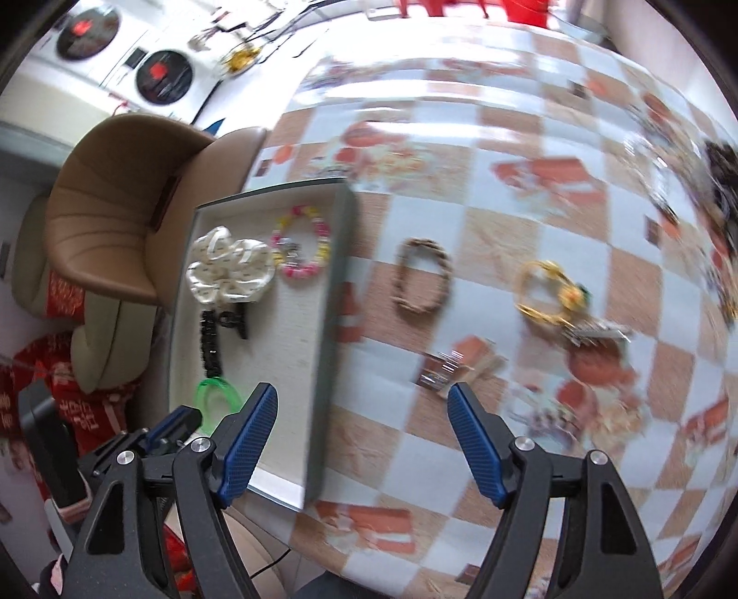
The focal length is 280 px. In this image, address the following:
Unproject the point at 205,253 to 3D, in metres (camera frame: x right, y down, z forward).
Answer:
(-0.153, -0.060, 0.242)

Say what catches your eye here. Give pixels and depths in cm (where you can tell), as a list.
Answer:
- brown braided bracelet (422, 281)
- yellow cord bracelet (547, 290)
- checkered tablecloth (508, 184): 19.4 cm

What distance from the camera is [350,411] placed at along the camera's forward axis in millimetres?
223

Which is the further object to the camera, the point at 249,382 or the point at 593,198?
the point at 249,382

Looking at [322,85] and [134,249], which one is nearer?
[322,85]

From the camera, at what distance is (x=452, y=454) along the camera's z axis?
0.189m

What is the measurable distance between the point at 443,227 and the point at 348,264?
0.277 feet

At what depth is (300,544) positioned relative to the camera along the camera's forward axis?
0.217m

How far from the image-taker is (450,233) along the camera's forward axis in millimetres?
209

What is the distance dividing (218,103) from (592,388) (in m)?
2.314

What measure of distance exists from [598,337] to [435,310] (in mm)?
132

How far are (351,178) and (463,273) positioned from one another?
13.9 centimetres

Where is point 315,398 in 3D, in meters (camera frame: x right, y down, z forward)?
(-0.034, 0.061, 0.201)

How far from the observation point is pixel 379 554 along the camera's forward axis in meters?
0.191

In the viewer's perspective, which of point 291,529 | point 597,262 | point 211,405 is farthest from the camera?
point 211,405

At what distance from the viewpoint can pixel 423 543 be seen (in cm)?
18.3

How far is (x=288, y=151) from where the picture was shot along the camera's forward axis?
0.933ft

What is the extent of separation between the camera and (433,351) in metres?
0.205
